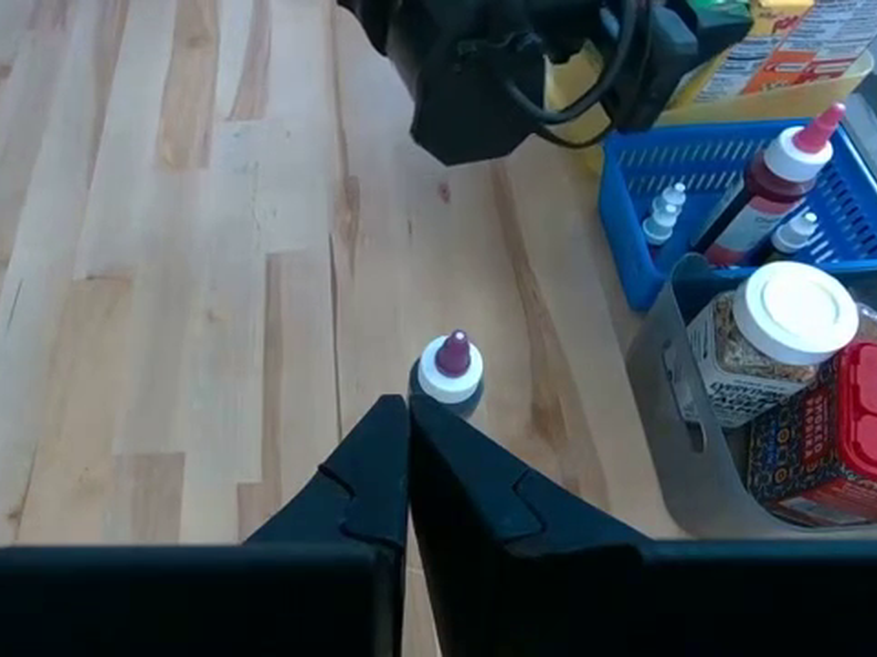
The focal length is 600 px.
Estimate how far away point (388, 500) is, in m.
0.067
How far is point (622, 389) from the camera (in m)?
0.352
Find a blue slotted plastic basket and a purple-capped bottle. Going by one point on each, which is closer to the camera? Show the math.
Blue slotted plastic basket: at (698, 156), depth ≈ 38.9 cm
Purple-capped bottle: at (446, 376), depth ≈ 25.5 cm
Depths: 25.5 < 38.9
Closer to the camera: purple-capped bottle
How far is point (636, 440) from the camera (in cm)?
33.7
